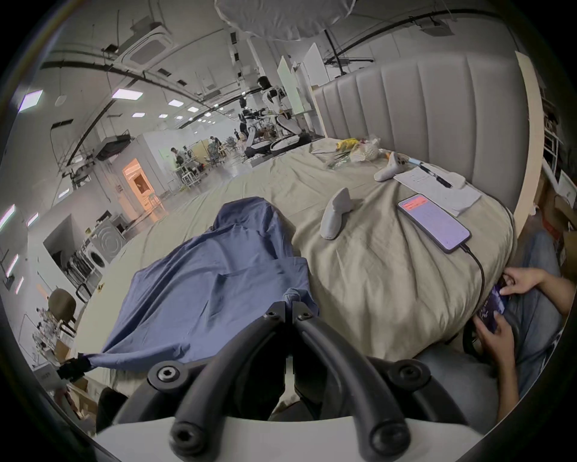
Which one is deeper in the image, the spot at pixel (144, 260) or the spot at pixel (245, 104)? Answer: spot at pixel (245, 104)
Find the distance between the spot at pixel (234, 268) and the camera. Give it in inches. Answer: 13.3
Need to know how much deeper the spot at pixel (252, 142) is than the spot at pixel (338, 143). Give it in inches. Answer: 119.0
